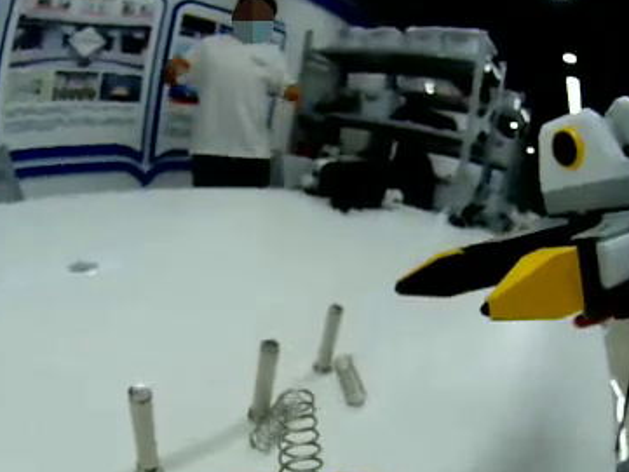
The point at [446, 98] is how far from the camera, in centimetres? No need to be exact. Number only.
364

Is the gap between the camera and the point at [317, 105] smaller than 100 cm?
nope

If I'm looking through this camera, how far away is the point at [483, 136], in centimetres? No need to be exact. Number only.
300

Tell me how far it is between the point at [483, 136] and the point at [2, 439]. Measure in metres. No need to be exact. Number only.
3.49

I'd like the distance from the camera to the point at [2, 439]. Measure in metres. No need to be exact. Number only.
0.14

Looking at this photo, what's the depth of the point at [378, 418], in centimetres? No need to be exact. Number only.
24

